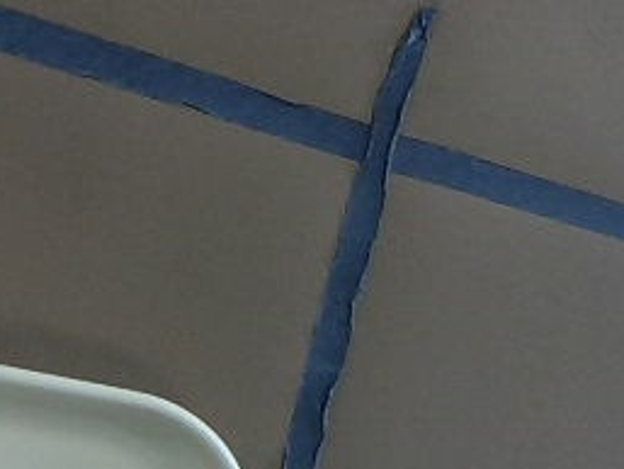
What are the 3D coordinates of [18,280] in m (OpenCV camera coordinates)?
(-0.064, 0.010, 0.262)

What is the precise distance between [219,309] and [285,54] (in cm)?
6.4

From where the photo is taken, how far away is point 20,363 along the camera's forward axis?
262 mm

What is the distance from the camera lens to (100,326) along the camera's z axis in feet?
0.875

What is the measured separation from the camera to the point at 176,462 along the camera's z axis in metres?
0.266

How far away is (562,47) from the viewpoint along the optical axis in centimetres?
29.8

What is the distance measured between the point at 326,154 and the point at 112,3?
2.38 inches

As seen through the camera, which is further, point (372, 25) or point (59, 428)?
point (372, 25)

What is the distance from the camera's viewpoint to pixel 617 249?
0.304 meters

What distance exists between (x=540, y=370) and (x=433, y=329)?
0.108 ft

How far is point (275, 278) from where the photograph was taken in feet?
0.911

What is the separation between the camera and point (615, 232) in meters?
0.303

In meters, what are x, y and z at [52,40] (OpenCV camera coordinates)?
(-0.058, -0.044, 0.264)

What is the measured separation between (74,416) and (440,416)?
9.0cm

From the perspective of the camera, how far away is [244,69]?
276 millimetres

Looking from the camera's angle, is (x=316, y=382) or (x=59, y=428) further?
(x=316, y=382)

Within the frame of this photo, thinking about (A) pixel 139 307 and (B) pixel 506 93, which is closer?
(A) pixel 139 307

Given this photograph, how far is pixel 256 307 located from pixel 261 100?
5.0cm

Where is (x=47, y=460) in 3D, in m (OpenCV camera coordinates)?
(-0.058, 0.050, 0.261)

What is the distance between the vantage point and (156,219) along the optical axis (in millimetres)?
270

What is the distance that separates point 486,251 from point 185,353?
3.19 inches
